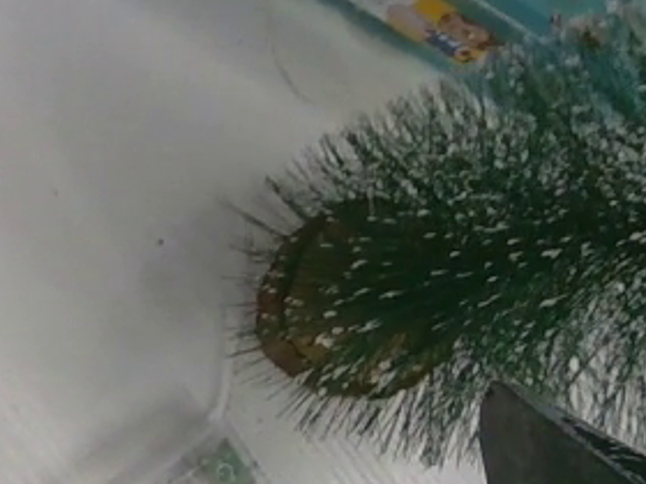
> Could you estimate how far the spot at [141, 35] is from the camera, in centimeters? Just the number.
36.7
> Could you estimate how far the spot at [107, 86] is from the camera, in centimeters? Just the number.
35.5
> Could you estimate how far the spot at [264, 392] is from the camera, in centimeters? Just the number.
35.4
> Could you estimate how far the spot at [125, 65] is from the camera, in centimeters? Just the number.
36.1
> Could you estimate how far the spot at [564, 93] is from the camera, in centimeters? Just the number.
22.9
